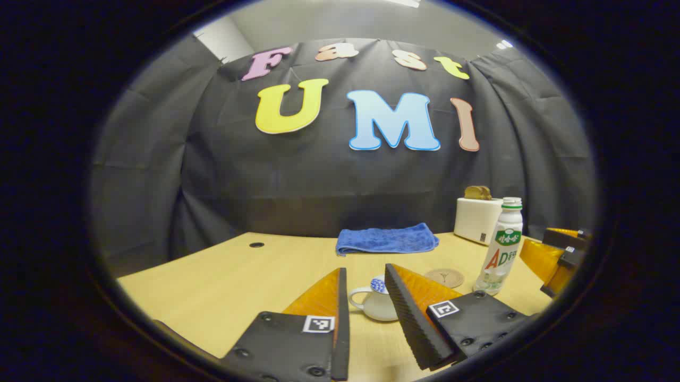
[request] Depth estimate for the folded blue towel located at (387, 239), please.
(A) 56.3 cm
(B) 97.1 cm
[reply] (A)
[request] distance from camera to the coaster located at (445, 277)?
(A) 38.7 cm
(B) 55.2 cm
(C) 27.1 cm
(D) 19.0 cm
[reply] (C)
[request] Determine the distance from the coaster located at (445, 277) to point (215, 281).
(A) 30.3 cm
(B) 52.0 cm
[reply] (B)
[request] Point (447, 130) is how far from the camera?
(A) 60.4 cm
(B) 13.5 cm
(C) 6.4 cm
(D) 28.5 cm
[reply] (A)
